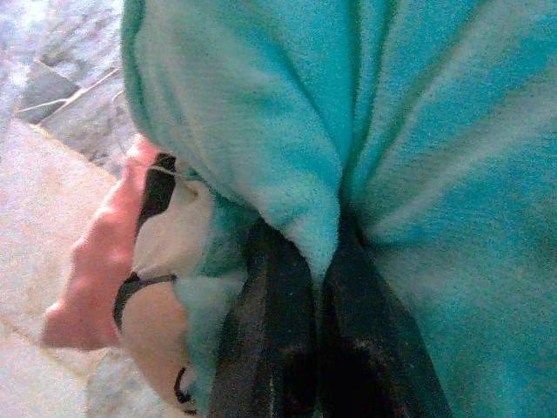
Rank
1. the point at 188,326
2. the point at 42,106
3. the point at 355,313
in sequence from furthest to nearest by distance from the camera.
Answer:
the point at 42,106 > the point at 188,326 > the point at 355,313

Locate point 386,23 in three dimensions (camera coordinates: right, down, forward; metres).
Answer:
(0.021, -0.037, 0.071)

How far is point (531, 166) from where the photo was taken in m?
0.063

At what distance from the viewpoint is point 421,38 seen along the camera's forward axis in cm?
6.8

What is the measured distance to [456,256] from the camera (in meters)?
0.074

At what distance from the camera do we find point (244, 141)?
72 mm

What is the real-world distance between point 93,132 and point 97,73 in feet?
0.432

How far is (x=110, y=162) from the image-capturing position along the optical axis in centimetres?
53.1

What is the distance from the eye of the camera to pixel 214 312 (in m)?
0.084

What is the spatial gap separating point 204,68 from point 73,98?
0.622 metres

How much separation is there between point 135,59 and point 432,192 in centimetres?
8.2

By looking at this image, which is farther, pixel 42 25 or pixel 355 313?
pixel 42 25

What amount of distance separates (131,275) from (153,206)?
27mm

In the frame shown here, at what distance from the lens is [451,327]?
0.245ft

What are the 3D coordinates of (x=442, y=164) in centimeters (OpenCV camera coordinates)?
(3.3, -0.9, 7.2)

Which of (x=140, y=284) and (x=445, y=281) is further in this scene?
(x=140, y=284)

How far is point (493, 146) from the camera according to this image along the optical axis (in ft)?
0.216

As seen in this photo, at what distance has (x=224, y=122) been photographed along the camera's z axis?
72 millimetres

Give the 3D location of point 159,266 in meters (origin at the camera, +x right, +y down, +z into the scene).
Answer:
(-0.033, 0.016, 0.097)

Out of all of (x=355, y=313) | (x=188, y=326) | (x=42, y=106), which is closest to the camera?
(x=355, y=313)

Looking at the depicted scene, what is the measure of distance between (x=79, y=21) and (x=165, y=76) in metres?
0.762

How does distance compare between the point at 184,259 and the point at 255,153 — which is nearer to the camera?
the point at 255,153
